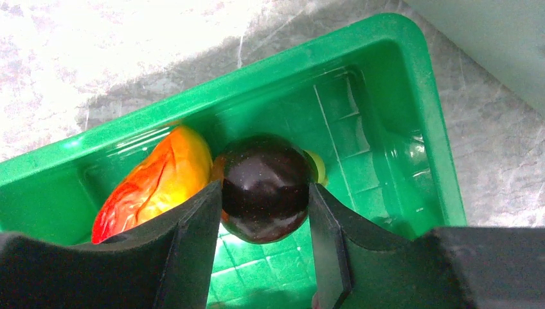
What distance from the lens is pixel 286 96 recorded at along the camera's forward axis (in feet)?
0.620

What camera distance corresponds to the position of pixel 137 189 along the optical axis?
0.529ft

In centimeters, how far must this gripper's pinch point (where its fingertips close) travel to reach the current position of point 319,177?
4.3

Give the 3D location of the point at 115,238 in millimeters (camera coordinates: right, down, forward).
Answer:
(-44, 23, 75)

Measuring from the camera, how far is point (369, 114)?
0.189 m

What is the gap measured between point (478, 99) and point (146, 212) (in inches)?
8.83

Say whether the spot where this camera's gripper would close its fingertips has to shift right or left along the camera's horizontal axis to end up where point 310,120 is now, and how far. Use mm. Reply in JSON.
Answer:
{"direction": "right", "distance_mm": 29}

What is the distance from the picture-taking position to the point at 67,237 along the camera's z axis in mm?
182

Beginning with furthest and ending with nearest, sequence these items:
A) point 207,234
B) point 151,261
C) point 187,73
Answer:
point 187,73 → point 207,234 → point 151,261

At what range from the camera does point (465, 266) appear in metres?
0.031

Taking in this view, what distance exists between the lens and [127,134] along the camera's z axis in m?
0.136

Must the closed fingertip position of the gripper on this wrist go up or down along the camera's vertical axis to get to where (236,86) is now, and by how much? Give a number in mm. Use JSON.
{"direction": "up", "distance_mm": 50}

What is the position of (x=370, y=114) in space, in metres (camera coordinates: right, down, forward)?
(0.063, -0.026, 0.189)

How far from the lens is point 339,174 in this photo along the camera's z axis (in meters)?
0.200

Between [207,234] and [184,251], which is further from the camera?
[207,234]

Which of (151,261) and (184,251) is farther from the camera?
(184,251)

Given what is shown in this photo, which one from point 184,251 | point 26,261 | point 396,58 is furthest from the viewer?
point 396,58

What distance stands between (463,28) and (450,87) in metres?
0.050

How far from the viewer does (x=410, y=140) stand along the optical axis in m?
0.150

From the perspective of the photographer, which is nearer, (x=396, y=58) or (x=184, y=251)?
(x=184, y=251)

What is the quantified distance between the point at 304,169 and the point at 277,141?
0.021m

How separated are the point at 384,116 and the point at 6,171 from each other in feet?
0.696

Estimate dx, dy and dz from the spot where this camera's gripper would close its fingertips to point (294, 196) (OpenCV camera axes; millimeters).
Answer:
(14, 3, -11)

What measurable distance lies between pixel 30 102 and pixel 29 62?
0.092ft

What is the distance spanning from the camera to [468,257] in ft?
0.104

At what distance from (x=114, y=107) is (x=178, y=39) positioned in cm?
6.7

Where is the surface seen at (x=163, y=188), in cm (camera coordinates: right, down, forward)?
(-6.5, 2.0, 15.9)
